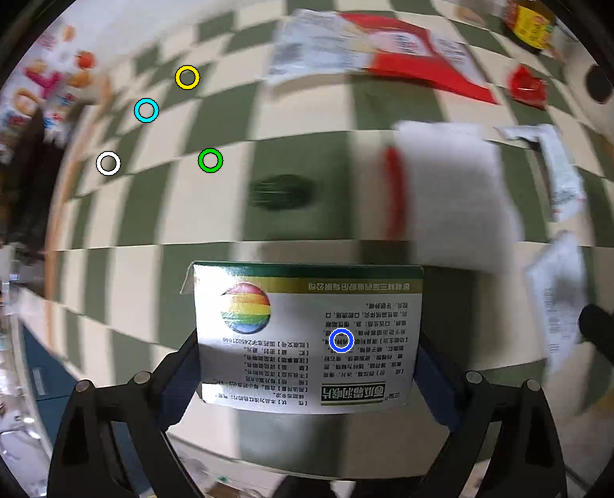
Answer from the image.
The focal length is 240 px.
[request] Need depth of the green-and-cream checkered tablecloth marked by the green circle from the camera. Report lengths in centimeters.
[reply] 18.0 cm.
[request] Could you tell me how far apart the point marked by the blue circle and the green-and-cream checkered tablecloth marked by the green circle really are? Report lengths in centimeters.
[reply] 17.1 cm.
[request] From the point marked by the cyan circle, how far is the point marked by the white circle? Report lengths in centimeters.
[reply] 8.2 cm.
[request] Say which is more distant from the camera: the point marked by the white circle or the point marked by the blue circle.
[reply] The point marked by the white circle.
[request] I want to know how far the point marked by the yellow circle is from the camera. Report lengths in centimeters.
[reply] 21.3 cm.
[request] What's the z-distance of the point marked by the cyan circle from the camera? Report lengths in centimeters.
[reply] 21.7 cm.
